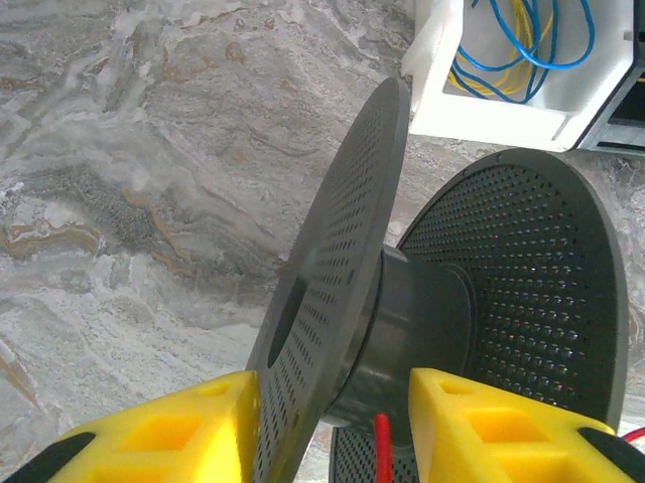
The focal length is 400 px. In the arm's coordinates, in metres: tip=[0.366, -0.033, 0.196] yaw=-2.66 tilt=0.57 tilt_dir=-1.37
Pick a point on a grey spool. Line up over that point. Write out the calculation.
Grey spool: at (504, 282)
Where the gripper would land: (333, 390)
Gap right in the picture ≈ 0.065 m
Gap up in the picture ≈ 0.025 m
Picture right, in the arm's axes = (cos(yaw), sin(yaw)) = (cos(-2.66), sin(-2.66)) = (-0.886, -0.463)
Picture up, in the arm's axes = (-sin(yaw), cos(yaw)) = (0.463, -0.886)
Move = gap right * picture right + gap up * picture up = 0.065 * (-0.886, -0.463) + 0.025 * (0.463, -0.886) = (-0.046, -0.052) m
Goal = tip + move = (0.366, -0.033) + (-0.046, -0.052) = (0.320, -0.085) m
Length of the move = sqrt((-0.046)^2 + (-0.052)^2) = 0.069 m
Already lined up (within 0.02 m)? 0.069 >= 0.02, so no
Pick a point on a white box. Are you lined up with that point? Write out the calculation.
White box: at (504, 117)
Where the gripper would land: (333, 390)
Gap right in the picture ≈ 0.142 m
Gap up in the picture ≈ 0.136 m
Picture right, in the arm's axes = (cos(yaw), sin(yaw)) = (cos(-2.66), sin(-2.66)) = (-0.886, -0.463)
Picture up, in the arm's axes = (-sin(yaw), cos(yaw)) = (0.463, -0.886)
Move = gap right * picture right + gap up * picture up = 0.142 * (-0.886, -0.463) + 0.136 * (0.463, -0.886) = (-0.063, -0.186) m
Goal = tip + move = (0.366, -0.033) + (-0.063, -0.186) = (0.303, -0.219) m
Length of the move = sqrt((-0.063)^2 + (-0.186)^2) = 0.196 m
Lined up (within 0.02 m)? 0.196 >= 0.02, so no
